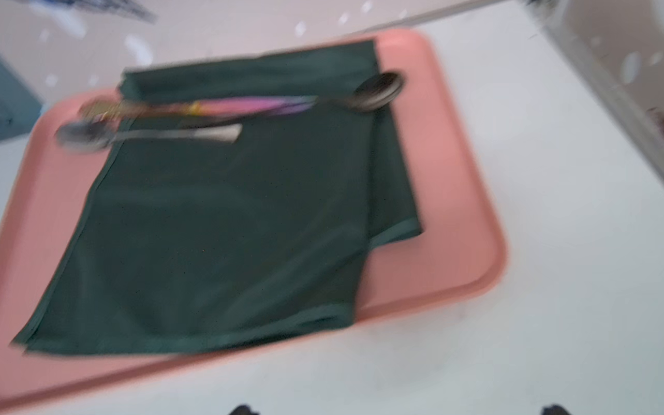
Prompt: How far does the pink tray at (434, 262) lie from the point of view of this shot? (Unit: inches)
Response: Around 9.5 inches

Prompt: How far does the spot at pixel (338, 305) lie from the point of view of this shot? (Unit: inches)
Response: Around 9.2 inches

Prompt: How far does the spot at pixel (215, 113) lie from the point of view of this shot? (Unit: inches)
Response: Around 14.2 inches

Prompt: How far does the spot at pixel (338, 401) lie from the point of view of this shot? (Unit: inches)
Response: Around 8.7 inches

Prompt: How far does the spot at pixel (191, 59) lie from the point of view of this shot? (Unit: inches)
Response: Around 16.9 inches

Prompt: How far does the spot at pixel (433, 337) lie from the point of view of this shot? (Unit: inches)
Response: Around 8.9 inches

